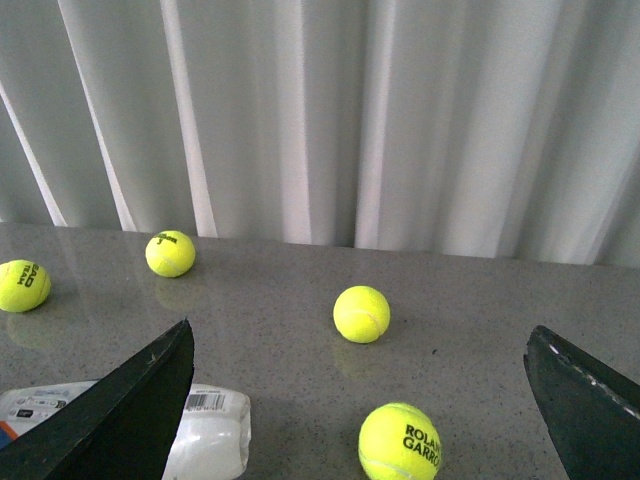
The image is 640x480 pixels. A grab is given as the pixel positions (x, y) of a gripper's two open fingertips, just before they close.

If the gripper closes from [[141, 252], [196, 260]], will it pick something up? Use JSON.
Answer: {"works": true}

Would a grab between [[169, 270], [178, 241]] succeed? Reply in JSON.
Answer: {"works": true}

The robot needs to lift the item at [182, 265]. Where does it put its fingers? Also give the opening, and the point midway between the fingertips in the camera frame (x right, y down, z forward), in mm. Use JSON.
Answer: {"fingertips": [[142, 255], [199, 253]], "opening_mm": 83, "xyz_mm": [-220, 14, 586]}

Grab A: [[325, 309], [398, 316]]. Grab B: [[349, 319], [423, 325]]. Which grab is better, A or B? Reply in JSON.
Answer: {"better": "A", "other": "finger_hits_object"}

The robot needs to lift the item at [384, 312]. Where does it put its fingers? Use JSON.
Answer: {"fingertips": [[327, 309], [396, 327]]}

